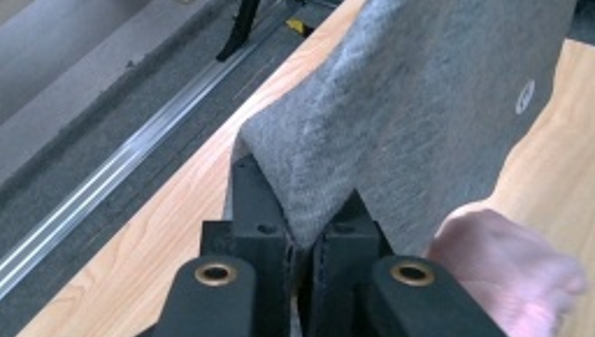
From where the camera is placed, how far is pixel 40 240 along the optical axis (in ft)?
3.796

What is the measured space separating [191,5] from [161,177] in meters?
0.686

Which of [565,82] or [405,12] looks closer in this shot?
[405,12]

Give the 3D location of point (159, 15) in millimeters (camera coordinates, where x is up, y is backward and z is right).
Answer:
(511, -1627, -461)

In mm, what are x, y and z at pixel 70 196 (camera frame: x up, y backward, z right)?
(-71, -1225, -578)

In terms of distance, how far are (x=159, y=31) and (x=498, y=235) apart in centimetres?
151.5

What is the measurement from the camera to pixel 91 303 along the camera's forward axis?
0.432 meters

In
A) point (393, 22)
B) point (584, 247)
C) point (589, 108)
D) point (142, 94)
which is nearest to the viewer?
point (393, 22)

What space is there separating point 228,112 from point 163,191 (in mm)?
887

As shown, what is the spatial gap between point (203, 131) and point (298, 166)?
1.278 meters

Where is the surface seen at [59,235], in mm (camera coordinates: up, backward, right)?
(-164, -1163, -579)

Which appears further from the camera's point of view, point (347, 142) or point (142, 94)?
point (142, 94)

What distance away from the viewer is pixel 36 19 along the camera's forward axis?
1.690 m

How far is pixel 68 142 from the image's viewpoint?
1.337 metres

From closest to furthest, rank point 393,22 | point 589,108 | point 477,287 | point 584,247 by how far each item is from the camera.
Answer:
point 393,22, point 477,287, point 584,247, point 589,108

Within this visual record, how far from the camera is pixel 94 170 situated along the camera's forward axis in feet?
4.168

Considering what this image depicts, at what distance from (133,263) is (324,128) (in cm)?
41.0

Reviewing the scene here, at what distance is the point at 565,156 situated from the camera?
476 millimetres

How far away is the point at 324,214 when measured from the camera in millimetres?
88

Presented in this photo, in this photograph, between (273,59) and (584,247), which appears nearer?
(584,247)

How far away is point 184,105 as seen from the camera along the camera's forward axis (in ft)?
4.499

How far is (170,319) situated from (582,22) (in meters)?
1.416

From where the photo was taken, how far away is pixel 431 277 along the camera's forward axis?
0.244ft
